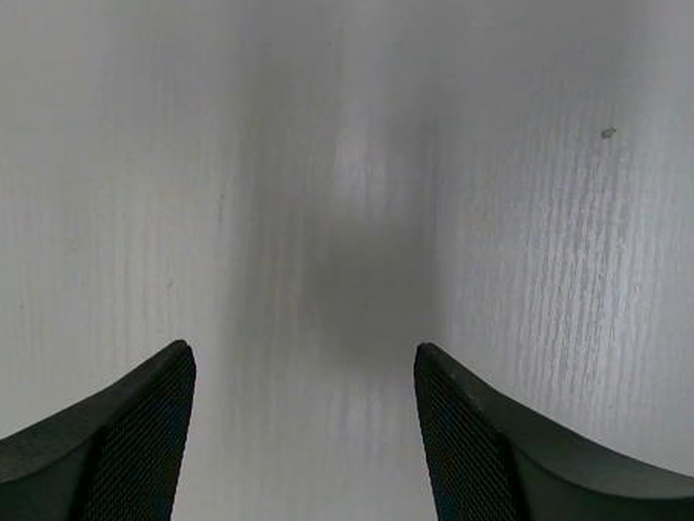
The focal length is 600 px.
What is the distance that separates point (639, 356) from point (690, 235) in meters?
0.036

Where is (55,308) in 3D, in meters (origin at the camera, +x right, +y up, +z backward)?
(-0.099, -0.016, -0.197)

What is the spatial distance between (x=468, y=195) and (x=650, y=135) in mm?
50

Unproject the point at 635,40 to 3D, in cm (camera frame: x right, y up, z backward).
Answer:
(7.5, 5.7, -16.3)

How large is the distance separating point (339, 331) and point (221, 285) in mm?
40

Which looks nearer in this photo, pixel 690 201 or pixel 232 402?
pixel 690 201

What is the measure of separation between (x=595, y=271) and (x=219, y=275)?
0.111 m

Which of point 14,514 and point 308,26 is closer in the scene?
point 14,514

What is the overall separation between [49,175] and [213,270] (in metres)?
0.062

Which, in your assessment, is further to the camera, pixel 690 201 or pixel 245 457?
pixel 245 457

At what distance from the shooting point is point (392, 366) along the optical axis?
185mm

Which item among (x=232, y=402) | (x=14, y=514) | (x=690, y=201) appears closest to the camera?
(x=14, y=514)

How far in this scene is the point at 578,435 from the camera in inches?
3.59

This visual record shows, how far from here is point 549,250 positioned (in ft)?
0.570

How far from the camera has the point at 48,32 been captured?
7.17 inches

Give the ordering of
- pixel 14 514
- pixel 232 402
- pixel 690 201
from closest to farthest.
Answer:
pixel 14 514
pixel 690 201
pixel 232 402

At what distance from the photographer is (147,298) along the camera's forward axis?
192 millimetres

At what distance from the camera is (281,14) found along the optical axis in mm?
173

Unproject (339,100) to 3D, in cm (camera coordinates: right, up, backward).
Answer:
(-0.2, 4.6, -17.4)

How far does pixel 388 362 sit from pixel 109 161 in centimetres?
10.8

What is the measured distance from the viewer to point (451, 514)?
0.368 ft

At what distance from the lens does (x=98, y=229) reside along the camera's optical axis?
191mm

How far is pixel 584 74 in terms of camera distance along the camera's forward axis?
0.542ft
